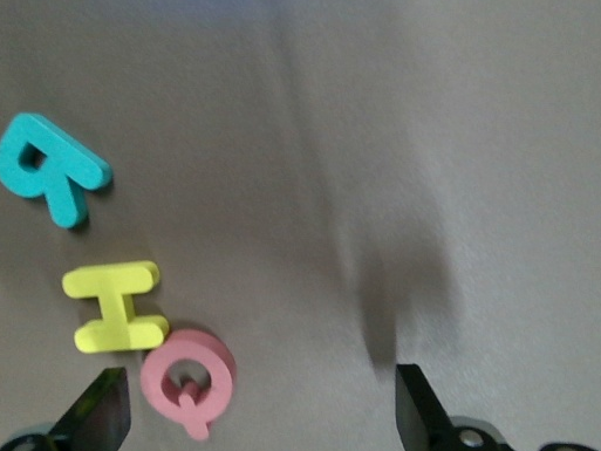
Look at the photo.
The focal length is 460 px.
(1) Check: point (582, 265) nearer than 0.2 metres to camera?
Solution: yes
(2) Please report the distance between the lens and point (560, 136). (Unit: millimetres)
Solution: It's roughly 144 millimetres from the lens.
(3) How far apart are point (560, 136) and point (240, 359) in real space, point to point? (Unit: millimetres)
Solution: 132 millimetres
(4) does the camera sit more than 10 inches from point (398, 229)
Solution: no
